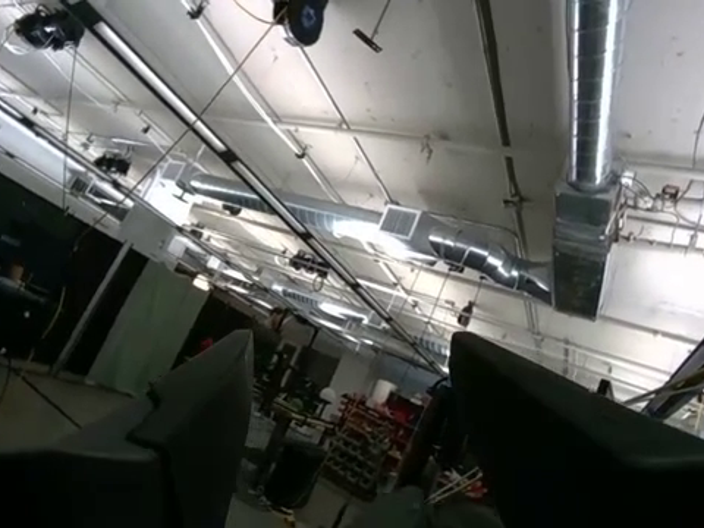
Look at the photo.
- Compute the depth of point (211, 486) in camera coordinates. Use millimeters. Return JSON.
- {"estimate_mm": 74}
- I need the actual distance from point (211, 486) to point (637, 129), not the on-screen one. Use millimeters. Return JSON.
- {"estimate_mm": 3003}
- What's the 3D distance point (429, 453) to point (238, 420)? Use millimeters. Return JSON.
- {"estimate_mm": 1279}
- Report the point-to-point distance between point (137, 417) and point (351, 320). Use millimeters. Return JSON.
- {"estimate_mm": 5218}
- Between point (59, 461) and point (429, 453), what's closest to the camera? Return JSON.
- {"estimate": "point (59, 461)"}
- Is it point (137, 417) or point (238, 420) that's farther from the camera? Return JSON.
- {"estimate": "point (238, 420)"}
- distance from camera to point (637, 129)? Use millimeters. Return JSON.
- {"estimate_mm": 2578}
